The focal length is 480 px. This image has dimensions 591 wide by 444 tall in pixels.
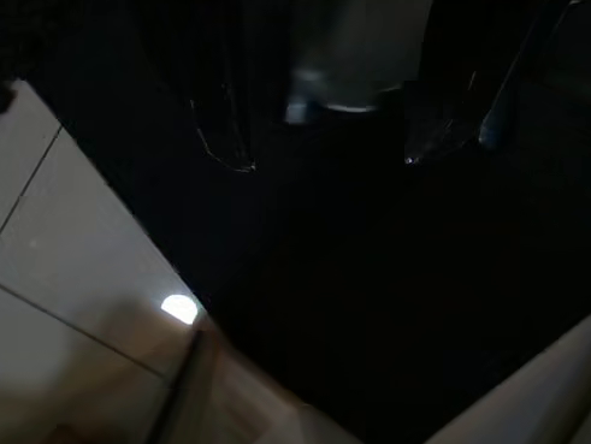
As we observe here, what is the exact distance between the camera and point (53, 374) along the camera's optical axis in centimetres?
64.5

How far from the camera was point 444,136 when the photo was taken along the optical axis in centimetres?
9.2

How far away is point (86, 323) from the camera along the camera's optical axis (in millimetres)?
642

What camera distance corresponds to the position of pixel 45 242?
63.3 centimetres

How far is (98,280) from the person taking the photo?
2.099 ft

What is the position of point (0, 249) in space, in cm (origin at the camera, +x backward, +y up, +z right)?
(-63.0, -3.7, -39.7)

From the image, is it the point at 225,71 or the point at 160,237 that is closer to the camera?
the point at 225,71

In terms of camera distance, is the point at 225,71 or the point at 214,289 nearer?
the point at 225,71

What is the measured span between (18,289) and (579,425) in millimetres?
810

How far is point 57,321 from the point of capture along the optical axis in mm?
640

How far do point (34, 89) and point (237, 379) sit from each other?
1.495 ft

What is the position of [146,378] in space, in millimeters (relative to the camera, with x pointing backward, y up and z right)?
(-651, -216, -206)

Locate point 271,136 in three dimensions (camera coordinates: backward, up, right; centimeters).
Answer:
(-63.9, 11.4, -3.2)

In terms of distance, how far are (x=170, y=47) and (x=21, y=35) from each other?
63.5 centimetres

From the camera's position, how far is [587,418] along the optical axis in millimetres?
669

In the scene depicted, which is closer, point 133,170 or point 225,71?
point 225,71

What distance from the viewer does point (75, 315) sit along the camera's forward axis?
25.23 inches

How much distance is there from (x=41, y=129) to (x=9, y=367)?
32.8cm

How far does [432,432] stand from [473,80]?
71.9cm

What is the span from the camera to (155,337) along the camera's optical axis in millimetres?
649

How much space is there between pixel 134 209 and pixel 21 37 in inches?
9.91
